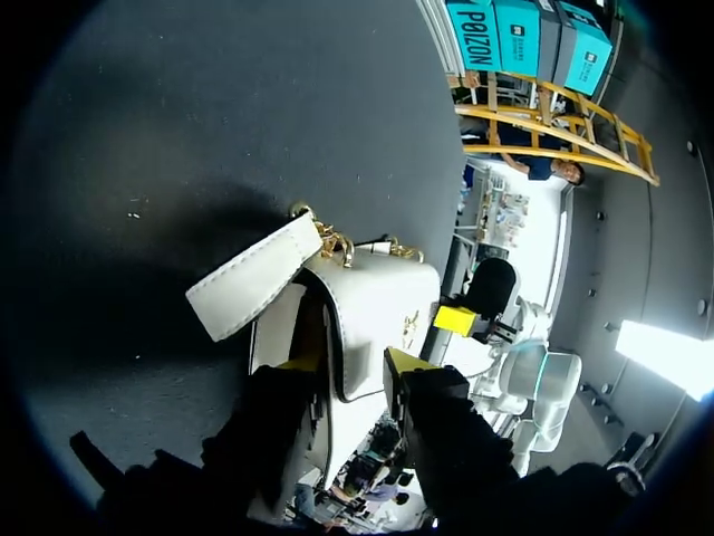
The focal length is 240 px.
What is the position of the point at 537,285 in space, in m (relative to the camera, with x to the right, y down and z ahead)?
(3.605, 0.385, 3.704)

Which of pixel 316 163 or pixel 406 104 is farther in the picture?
pixel 406 104

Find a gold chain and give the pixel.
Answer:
[335, 238]

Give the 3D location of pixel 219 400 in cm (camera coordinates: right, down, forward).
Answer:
(-7.9, 7.7, 10.2)

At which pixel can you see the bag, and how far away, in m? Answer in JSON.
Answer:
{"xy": [374, 306], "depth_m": 0.121}

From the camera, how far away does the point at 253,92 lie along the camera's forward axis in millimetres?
82

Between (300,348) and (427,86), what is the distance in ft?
1.238

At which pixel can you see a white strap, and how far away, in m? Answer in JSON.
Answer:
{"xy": [252, 285], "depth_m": 0.073}

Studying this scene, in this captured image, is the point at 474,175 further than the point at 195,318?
Yes

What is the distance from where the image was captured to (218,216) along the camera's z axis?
0.089 metres

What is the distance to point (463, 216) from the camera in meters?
4.511

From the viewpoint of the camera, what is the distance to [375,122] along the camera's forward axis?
0.178 m

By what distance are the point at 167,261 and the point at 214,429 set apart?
106mm

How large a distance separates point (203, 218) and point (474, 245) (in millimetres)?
4925

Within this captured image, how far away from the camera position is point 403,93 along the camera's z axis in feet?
0.686

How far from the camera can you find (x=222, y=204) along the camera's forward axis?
9.0cm

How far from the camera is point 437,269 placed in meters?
0.574

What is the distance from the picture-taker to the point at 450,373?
0.081m

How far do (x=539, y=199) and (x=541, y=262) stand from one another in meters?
1.348

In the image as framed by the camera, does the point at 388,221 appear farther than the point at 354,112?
Yes
